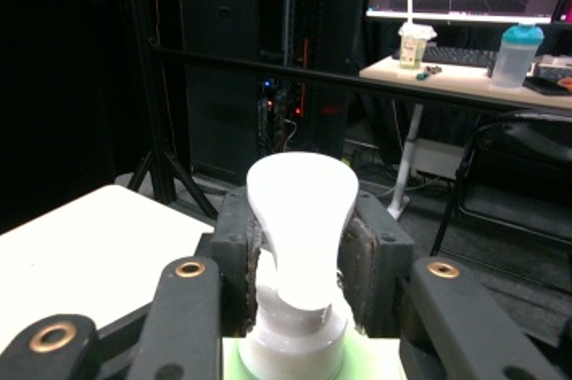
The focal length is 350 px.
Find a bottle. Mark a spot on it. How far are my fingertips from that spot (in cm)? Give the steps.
Where the fingertips would meet: at (294, 213), depth ≈ 11.2 cm
Bottle: at (522, 37), depth ≈ 87.8 cm
Ahead = object depth - fingertip depth = 87.8 - 11.2 = 76.6 cm
Right of the fingertips ≈ 63.9 cm
Down from the fingertips ≈ -39.9 cm
Distance = √(ahead² + right² + down²) = √(76.6² + 63.9² + (-39.9)²) = 107.4 cm
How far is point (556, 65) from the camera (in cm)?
116.9
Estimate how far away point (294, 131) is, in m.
2.176
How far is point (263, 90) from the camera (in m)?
1.878
